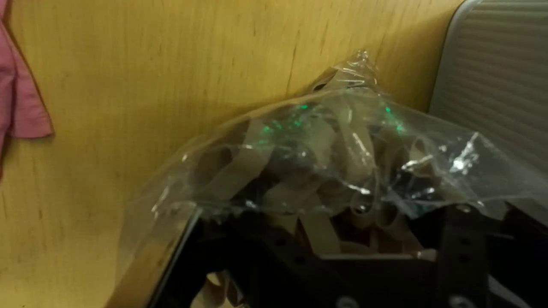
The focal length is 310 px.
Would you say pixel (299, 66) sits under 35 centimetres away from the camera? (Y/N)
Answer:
Y
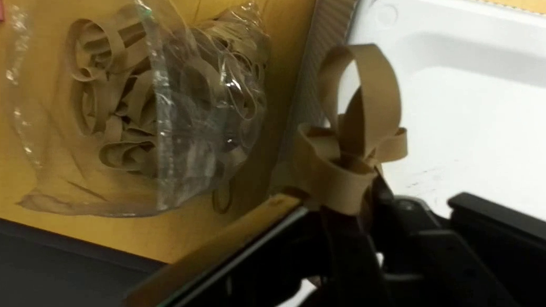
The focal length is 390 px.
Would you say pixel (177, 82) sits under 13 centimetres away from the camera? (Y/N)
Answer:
N
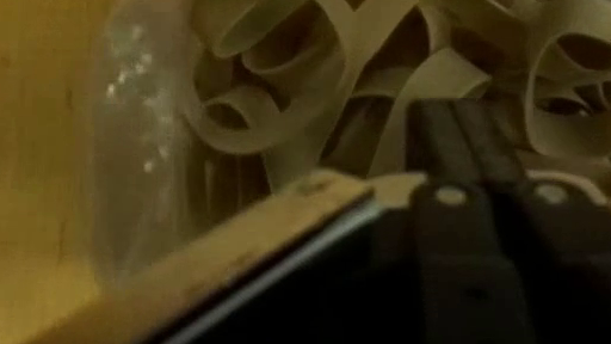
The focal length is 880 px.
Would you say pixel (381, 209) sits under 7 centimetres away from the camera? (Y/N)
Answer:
N
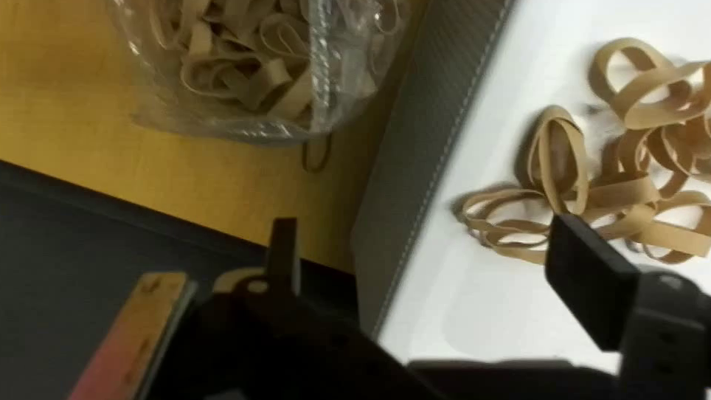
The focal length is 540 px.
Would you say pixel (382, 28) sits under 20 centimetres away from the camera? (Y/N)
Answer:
N
